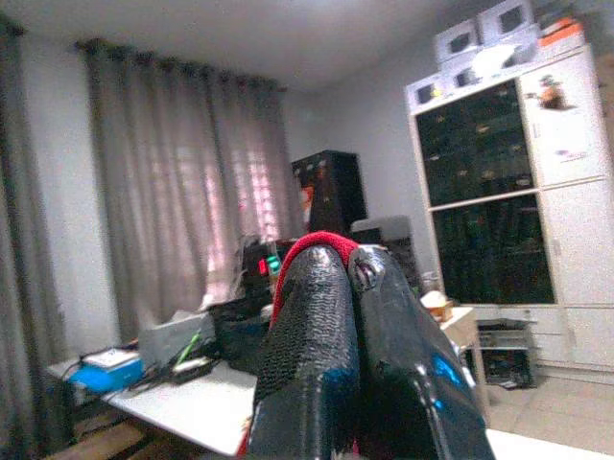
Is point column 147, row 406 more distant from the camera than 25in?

Yes

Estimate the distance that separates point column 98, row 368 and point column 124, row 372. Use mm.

116mm

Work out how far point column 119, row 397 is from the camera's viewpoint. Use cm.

120.0cm

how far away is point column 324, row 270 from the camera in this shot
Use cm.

8.0cm

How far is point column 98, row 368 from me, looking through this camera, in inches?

50.3in

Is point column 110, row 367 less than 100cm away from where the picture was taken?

No

